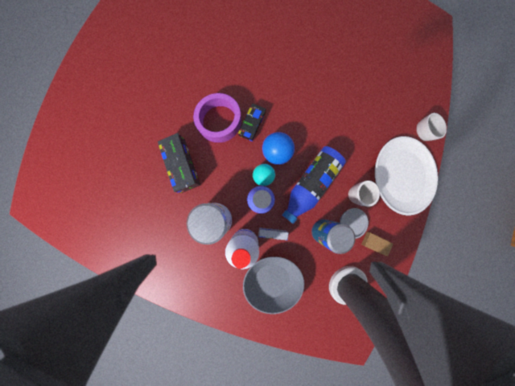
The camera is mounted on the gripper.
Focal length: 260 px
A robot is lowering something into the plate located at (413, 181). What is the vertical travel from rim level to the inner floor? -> 1.4 cm
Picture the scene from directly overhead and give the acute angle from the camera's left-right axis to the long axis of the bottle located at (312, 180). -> 53 degrees
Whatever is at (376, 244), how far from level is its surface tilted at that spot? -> 0 degrees
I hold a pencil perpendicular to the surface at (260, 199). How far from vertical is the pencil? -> 0 degrees
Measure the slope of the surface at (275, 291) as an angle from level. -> 0 degrees
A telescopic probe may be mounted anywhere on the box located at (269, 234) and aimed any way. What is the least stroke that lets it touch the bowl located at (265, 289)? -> 3.7 cm
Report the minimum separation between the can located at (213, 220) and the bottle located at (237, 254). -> 1.4 cm
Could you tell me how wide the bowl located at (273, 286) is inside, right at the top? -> 12.3 cm
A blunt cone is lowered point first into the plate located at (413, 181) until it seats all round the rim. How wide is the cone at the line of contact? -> 18.1 cm
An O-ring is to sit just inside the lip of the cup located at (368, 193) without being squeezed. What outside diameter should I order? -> 4.4 cm
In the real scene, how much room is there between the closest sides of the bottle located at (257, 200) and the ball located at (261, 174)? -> 0.5 cm
